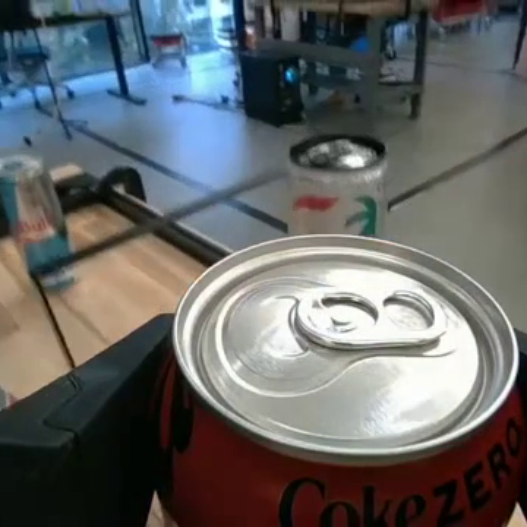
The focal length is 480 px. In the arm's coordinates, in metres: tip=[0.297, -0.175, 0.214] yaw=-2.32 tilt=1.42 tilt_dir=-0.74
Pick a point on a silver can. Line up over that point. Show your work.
Silver can: pixel (19, 177)
Going straight down, the gripper lands at: (339, 341)
Offset right in the image: about -0.272 m
Offset up in the image: about 0.340 m
Image right, in the arm's axes = (cos(yaw), sin(yaw)) = (cos(-2.32), sin(-2.32)) = (-0.681, -0.732)
Image up, in the arm's axes = (-sin(yaw), cos(yaw)) = (0.732, -0.681)
Move = offset right * image right + offset up * image up = -0.272 * (-0.681, -0.732) + 0.340 * (0.732, -0.681) = (0.434, -0.032) m
New position = tip + move = (0.297, -0.175) + (0.434, -0.032) = (0.731, -0.207) m
Distance to move = sqrt(0.434^2 + (-0.032)^2) = 0.435 m
Lined up to begin with (within 0.02 m)? 0.435 >= 0.02, so no
